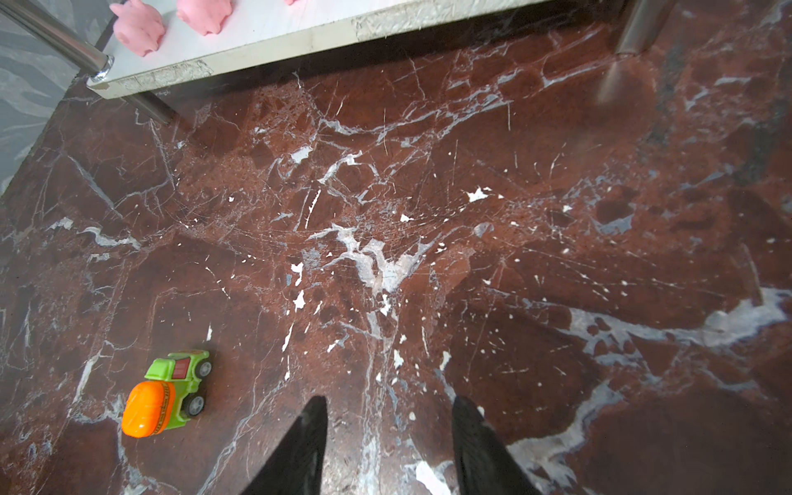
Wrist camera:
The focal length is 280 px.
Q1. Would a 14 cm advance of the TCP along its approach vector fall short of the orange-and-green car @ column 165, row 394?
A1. No

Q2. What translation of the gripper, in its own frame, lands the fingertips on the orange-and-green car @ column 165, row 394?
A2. You'd move 14.1 cm left, 7.3 cm down and 6.3 cm forward.

